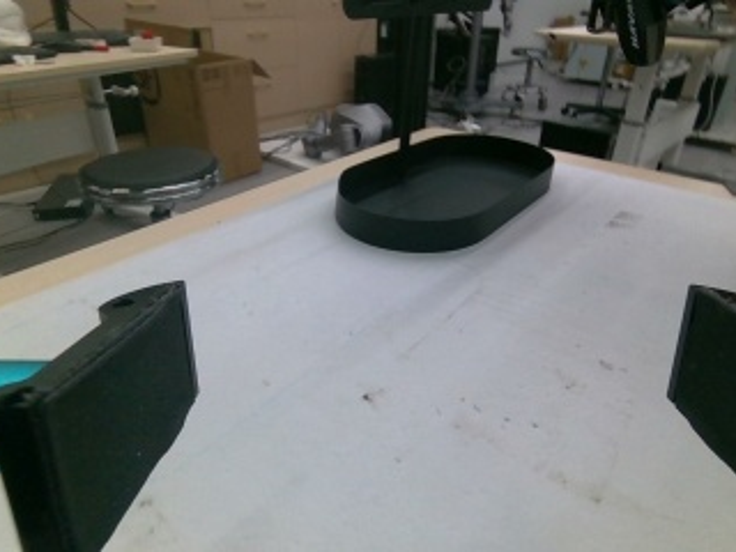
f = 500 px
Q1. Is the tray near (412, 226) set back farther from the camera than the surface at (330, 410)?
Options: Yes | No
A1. Yes

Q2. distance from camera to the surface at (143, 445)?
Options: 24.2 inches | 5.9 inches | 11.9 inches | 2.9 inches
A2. 2.9 inches

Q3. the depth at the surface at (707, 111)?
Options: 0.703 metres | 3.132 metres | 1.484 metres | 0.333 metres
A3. 3.132 metres

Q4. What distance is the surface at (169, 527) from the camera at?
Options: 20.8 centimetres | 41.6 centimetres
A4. 20.8 centimetres

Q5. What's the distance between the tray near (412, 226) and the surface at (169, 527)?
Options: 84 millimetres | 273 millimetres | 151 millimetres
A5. 273 millimetres

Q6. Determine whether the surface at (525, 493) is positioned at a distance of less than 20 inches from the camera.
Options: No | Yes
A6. Yes

